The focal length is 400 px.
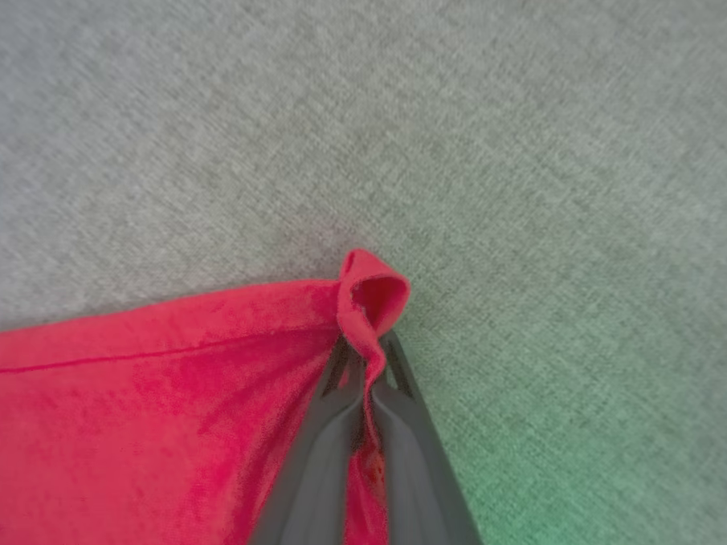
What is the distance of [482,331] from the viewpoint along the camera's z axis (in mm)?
89

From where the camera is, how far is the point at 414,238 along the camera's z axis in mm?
91

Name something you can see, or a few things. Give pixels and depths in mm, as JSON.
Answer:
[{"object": "garment", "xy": [89, 428], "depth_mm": 95}]

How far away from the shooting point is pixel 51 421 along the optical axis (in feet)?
0.32

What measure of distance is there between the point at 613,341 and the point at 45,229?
0.14 metres

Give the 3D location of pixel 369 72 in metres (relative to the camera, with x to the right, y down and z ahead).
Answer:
(0.001, -0.046, 0.094)

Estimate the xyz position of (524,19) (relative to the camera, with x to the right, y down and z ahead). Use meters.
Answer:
(0.037, -0.058, 0.092)

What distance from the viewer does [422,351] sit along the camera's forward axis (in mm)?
90

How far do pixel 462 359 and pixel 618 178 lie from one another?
5.3cm

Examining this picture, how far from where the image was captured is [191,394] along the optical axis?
9.4 centimetres

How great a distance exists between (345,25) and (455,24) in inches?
1.00

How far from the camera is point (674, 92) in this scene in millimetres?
89

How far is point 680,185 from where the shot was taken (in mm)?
87

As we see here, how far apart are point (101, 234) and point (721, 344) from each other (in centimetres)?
14.9

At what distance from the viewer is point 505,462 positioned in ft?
0.29
